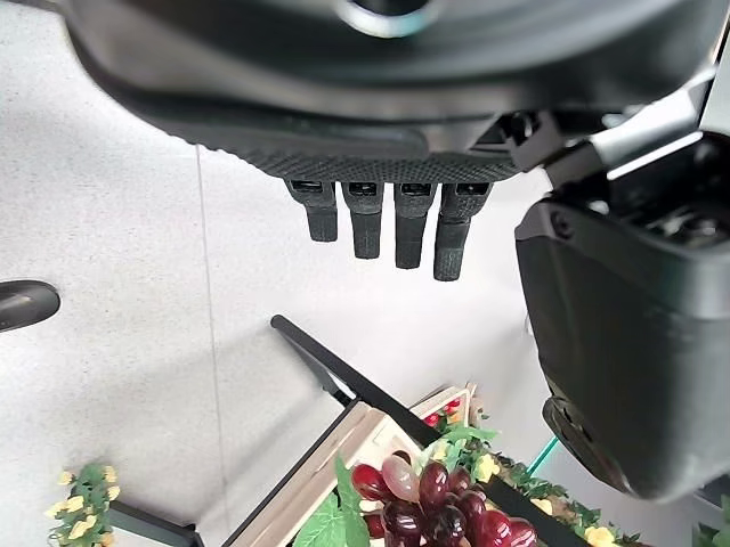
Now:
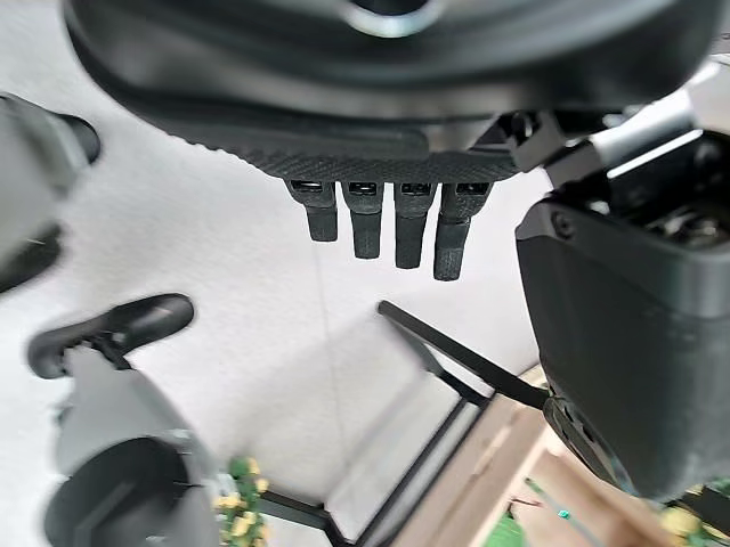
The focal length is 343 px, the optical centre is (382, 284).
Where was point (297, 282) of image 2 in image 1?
[182, 287]
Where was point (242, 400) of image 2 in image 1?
[105, 403]
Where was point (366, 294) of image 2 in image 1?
[260, 307]
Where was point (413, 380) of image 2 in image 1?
[306, 398]
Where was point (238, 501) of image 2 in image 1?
[82, 506]
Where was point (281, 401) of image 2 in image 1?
[152, 408]
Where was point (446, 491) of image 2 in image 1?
[291, 489]
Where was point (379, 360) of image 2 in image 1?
[268, 374]
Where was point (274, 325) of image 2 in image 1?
[152, 328]
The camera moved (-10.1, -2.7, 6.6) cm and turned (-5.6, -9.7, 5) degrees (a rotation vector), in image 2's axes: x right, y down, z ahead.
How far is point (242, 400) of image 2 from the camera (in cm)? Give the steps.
Match in image 1: (105, 403)
Lens distortion: small
Corrected for the turn = (105, 403) rotated by (5.6, 9.7, -5) degrees = (204, 374)
Shift in x = 204 - 242 = -38 px
Pixels from centre = 204 - 382 = -178 px
Depth = (focal length × move right - pixels from centre × move ahead) / shift = (343 × (-10.1) - (-178) × 6.6) / (-38) = (-3464.3 - (-1174.8)) / (-38) = -2289.5 / (-38) = 60.2 cm
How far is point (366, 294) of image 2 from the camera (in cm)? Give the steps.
Match in image 1: (260, 307)
Lens distortion: small
Corrected for the turn = (260, 307) rotated by (5.6, 9.7, -5) degrees = (323, 281)
Shift in x = 323 - 366 = -43 px
Pixels from centre = 323 - 382 = -59 px
Depth = (focal length × move right - pixels from centre × move ahead) / shift = (343 × (-10.1) - (-59) × 6.6) / (-43) = (-3464.3 - (-389.4)) / (-43) = -3074.9 / (-43) = 71.5 cm
